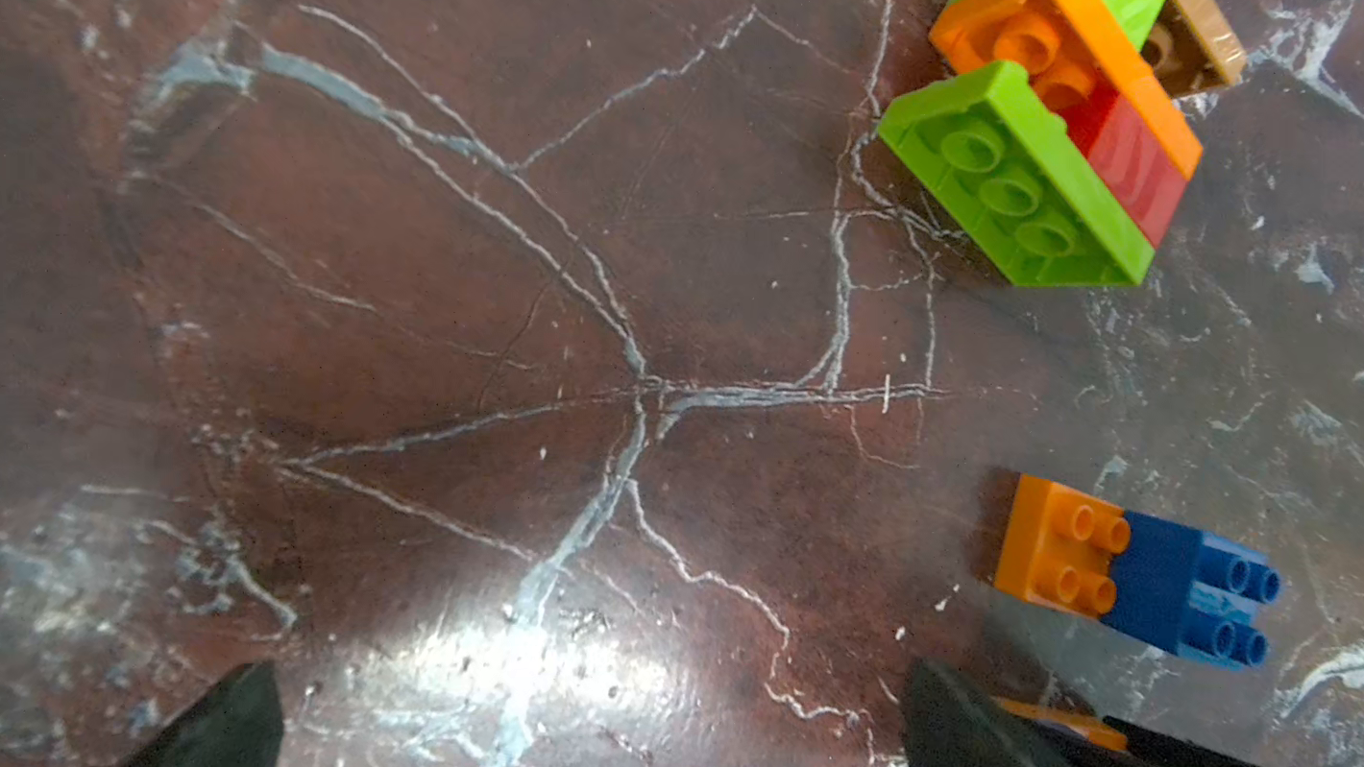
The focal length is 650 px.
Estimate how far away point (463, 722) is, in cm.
13.2
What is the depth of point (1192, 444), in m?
0.215
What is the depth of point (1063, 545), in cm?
17.9
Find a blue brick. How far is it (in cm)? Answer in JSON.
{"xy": [1195, 587], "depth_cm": 17.1}
